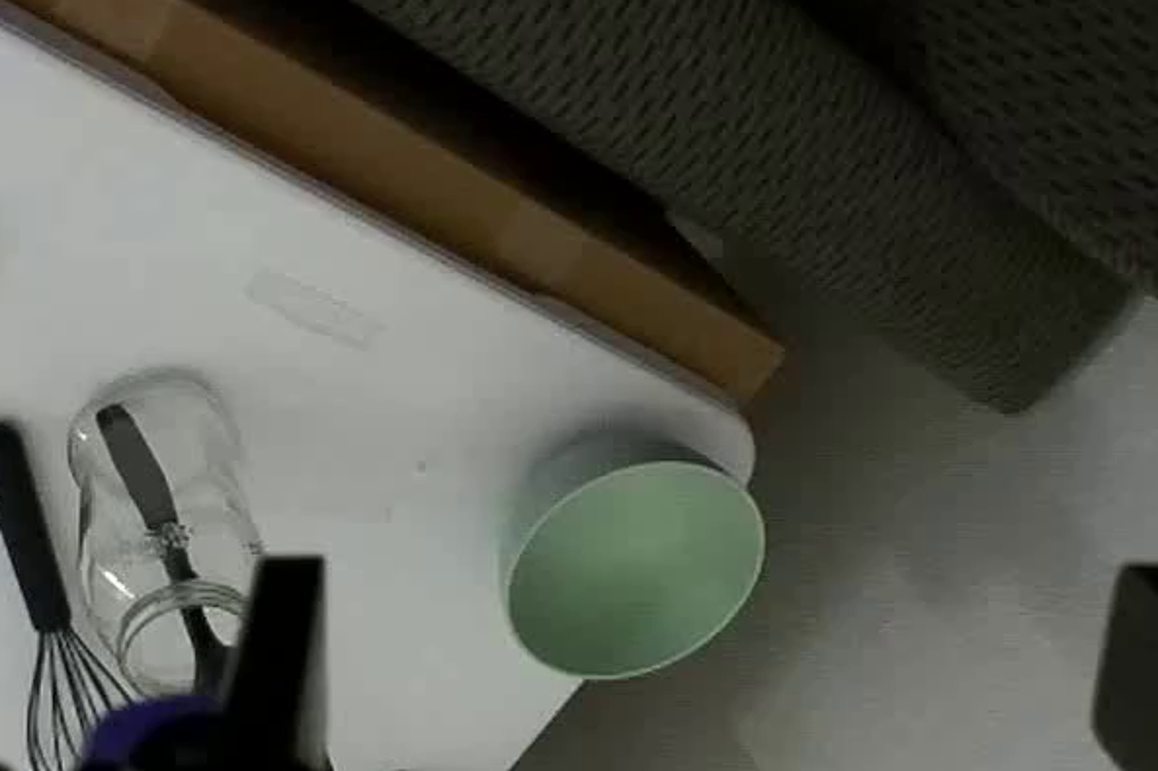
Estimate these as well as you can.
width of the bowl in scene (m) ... 0.16
